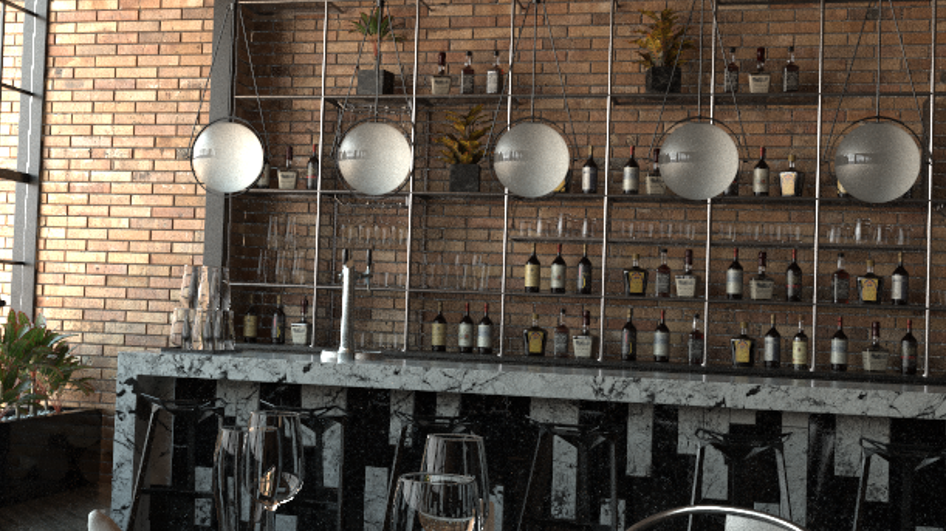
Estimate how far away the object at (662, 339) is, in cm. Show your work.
Opposite edges: (662, 310), (661, 362)
Real span ≈ 29.5 cm
Apparent span = √((662 - 661)² + (362 - 310)²) = 52 px
Focal length ≈ 1370 px
Distance from the camera = focal length × real span / apparent span = 1370 × 29.5 / 52 = 777.2 cm
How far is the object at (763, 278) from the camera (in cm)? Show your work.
Opposite edges: (761, 250), (761, 300)
Real span ≈ 27.7 cm
Apparent span = 300 - 250 = 50 px
Distance from the camera = focal length × real span / apparent span = 1370 × 27.7 / 50 = 759.0 cm
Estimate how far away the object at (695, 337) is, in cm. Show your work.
Opposite edges: (695, 314), (695, 366)
Real span ≈ 29.1 cm
Apparent span = 366 - 314 = 52 px
Distance from the camera = focal length × real span / apparent span = 1370 × 29.1 / 52 = 766.7 cm
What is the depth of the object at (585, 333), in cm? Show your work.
Opposite edges: (584, 310), (589, 359)
Real span ≈ 28.4 cm
Apparent span = √((589 - 584)² + (359 - 310)²) = 49 px
Distance from the camera = focal length × real span / apparent span = 1370 × 28.4 / 49 = 794.0 cm
